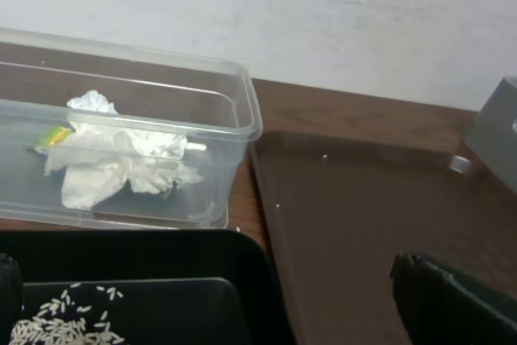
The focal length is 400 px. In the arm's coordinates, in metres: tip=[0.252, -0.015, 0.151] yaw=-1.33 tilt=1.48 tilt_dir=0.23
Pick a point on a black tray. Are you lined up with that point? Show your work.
Black tray: pixel (200, 303)
Spot straight below the gripper: below the image
Gap right in the image ≈ 0.027 m
Gap up in the image ≈ 0.105 m
Image right, in the arm's axes = (cos(yaw), sin(yaw)) = (cos(-1.33), sin(-1.33)) = (0.238, -0.971)
Image up, in the arm's axes = (-sin(yaw), cos(yaw)) = (0.971, 0.238)
Move = gap right * image right + gap up * image up = 0.027 * (0.238, -0.971) + 0.105 * (0.971, 0.238) = (0.108, -0.001) m
Target = tip + move = (0.252, -0.015) + (0.108, -0.001) = (0.360, -0.016) m
Length of the move = sqrt(0.108^2 + (-0.001)^2) = 0.108 m
Lined up (within 0.02 m)? 0.108 >= 0.02, so no
